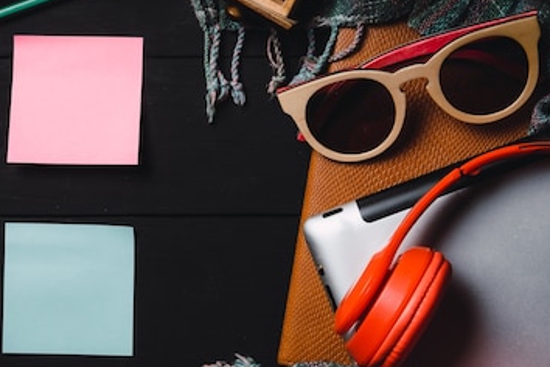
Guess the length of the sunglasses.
142 millimetres
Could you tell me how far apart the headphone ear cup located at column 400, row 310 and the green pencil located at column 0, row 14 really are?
289 millimetres
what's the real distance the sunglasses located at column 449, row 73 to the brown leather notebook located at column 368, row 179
75 millimetres
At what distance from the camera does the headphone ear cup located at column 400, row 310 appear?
716 millimetres
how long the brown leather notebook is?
200 millimetres
